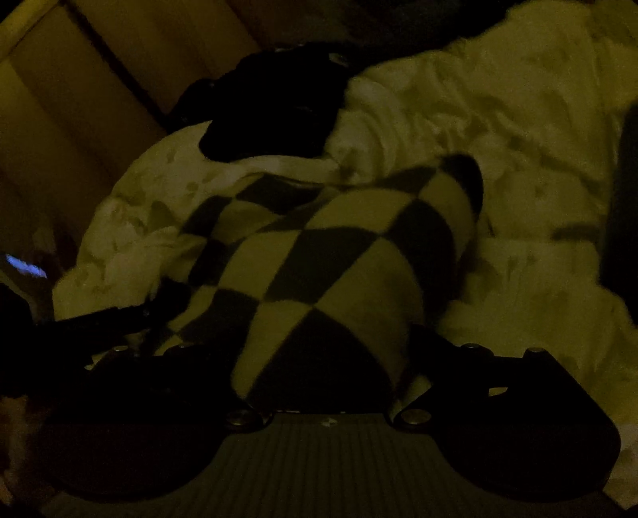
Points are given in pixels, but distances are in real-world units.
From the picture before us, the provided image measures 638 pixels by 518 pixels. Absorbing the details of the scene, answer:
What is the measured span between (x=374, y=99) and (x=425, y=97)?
0.07 m

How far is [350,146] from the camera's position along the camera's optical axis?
1.143 feet

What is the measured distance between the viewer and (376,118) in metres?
0.37

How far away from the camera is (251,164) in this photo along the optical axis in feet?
1.16

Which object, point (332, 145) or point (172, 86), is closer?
point (332, 145)

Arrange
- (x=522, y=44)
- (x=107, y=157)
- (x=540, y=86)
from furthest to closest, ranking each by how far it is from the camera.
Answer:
(x=107, y=157), (x=522, y=44), (x=540, y=86)

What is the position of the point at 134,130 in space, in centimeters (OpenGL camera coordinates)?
(-97.6, 65.8, -115.4)

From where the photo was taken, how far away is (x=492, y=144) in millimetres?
290

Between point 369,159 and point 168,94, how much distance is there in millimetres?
1419

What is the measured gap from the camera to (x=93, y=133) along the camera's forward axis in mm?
1009

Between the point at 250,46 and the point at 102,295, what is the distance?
1730 millimetres

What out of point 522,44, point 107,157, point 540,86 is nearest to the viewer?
point 540,86

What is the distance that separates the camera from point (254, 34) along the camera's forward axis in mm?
1356

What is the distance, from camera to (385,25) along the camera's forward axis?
45.6 centimetres

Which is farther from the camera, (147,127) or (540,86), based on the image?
(147,127)

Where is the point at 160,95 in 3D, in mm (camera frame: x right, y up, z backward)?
(-859, 848, -1160)

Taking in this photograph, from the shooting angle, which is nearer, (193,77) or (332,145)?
(332,145)

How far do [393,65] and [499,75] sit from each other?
0.19 m

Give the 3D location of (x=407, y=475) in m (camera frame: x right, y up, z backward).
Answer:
(0.014, -0.037, -0.041)

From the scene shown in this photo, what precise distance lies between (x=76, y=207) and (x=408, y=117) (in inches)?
59.49

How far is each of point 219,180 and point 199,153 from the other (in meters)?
0.10

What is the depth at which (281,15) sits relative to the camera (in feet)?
4.70

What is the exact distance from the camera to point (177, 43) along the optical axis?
1102 mm
